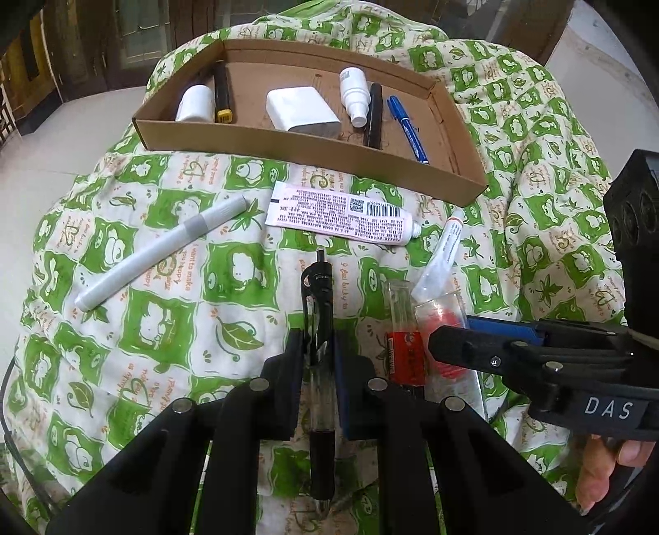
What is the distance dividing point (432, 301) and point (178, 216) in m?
0.172

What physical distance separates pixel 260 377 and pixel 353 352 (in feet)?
0.127

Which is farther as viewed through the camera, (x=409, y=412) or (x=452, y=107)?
(x=452, y=107)

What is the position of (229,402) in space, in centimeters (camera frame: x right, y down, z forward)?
(-2.7, 4.0, 6.7)

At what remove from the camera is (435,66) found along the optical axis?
0.735ft

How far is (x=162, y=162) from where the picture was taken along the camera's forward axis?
0.160 m

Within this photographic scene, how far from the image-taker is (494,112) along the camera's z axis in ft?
0.743

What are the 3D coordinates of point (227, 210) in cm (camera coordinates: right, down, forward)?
(-5.5, -3.7, 14.8)

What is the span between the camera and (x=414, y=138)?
0.692ft

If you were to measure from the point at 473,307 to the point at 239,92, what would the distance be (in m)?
0.294

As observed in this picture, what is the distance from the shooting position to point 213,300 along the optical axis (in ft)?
0.421

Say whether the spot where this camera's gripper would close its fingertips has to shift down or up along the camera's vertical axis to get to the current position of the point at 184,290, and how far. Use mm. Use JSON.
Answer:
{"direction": "up", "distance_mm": 24}

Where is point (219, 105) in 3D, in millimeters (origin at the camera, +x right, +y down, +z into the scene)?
(-87, -147, 180)

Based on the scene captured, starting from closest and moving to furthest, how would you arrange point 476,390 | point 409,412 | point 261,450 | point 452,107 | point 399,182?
point 409,412 → point 261,450 → point 476,390 → point 399,182 → point 452,107

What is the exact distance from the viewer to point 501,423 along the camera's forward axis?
4.40 inches

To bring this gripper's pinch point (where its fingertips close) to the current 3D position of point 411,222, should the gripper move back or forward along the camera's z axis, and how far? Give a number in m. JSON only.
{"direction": "forward", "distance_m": 0.030}

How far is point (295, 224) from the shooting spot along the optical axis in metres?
0.157

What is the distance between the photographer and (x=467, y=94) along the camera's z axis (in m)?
0.238

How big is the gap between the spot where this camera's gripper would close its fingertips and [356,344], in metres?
0.024

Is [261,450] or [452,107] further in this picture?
[452,107]

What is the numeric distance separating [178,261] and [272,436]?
0.110m

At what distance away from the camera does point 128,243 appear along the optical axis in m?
0.125

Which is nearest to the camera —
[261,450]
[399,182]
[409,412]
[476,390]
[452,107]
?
[409,412]

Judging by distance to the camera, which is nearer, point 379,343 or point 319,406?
point 319,406

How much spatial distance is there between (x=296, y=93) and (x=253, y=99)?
0.059 metres

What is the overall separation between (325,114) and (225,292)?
0.152 metres

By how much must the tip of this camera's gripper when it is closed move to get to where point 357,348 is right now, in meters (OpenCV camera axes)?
(0.023, 0.009, 0.005)
